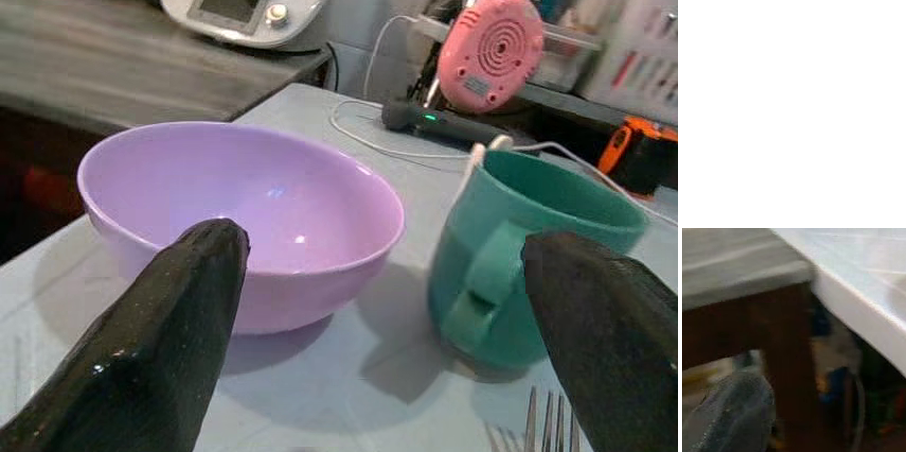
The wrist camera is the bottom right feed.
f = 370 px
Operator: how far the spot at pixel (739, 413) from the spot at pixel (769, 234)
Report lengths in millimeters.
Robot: about 449 mm
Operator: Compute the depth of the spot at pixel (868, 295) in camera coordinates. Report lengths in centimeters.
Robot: about 31 cm
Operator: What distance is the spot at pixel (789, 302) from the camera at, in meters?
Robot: about 0.41 m
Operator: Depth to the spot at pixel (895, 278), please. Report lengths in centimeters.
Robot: about 33 cm
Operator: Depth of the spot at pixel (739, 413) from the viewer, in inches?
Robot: about 3 in
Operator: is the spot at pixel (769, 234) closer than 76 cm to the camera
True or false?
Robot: true
